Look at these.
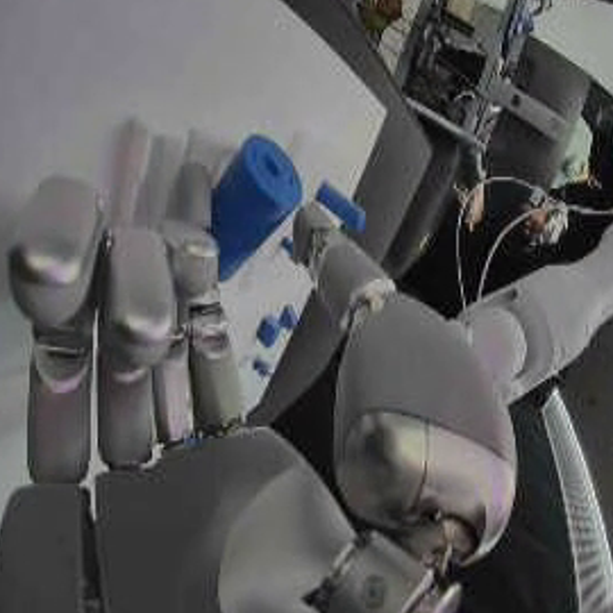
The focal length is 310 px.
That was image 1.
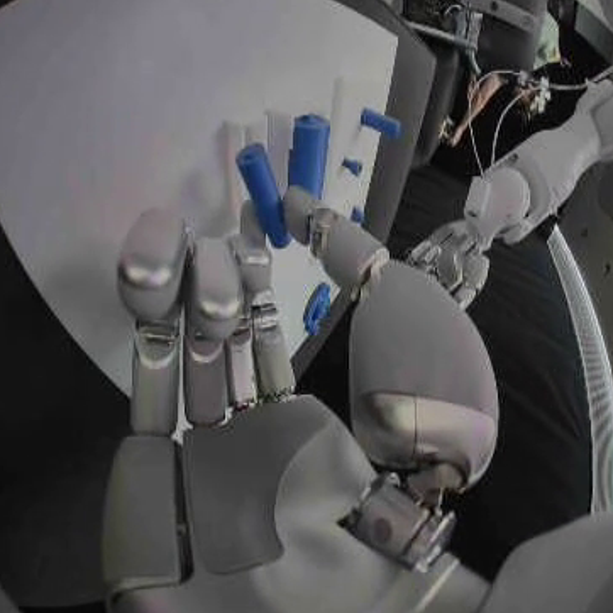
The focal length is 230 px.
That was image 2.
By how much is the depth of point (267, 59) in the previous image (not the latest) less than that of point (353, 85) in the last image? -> 0.038m
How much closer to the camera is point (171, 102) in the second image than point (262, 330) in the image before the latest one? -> 0.222m
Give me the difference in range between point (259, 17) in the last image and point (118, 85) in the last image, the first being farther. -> about 0.028m
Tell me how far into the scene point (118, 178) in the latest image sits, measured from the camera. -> about 0.070m
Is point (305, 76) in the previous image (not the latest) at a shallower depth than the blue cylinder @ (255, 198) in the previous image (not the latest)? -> no
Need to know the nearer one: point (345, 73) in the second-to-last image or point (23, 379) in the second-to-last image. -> point (23, 379) in the second-to-last image
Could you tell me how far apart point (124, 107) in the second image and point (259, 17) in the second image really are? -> about 0.081m
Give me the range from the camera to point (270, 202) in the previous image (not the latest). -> about 0.124m
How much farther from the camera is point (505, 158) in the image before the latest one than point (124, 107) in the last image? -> 0.990m
